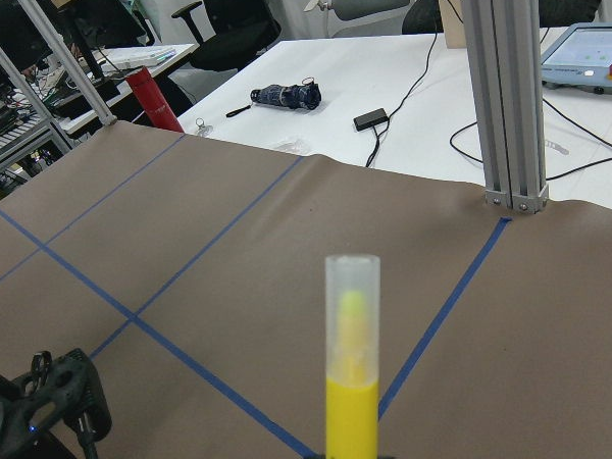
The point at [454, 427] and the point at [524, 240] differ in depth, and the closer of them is the point at [454, 427].
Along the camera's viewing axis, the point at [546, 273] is 50.0 cm out.
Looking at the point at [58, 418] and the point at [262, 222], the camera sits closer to the point at [58, 418].
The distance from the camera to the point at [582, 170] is 73.5 cm.
